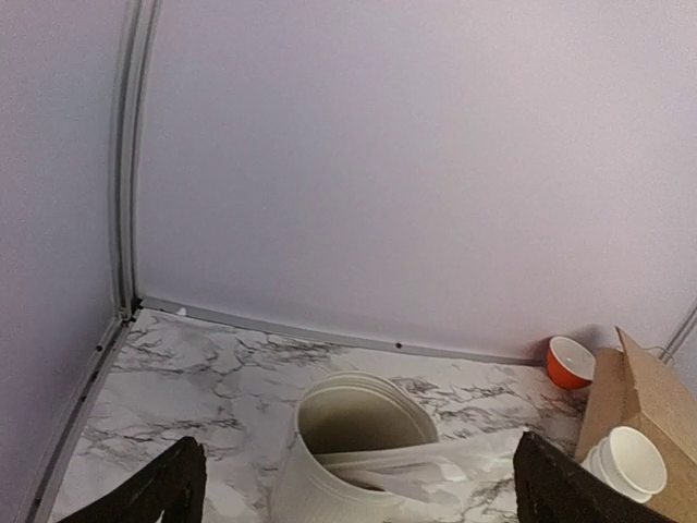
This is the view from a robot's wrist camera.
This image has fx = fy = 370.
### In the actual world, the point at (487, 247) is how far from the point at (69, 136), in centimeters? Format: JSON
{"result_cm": 54.8}

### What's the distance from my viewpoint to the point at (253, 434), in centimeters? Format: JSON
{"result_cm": 36.2}

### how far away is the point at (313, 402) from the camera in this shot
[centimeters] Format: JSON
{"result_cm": 26.6}

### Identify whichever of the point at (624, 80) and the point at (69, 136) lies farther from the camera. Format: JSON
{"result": "point at (624, 80)"}

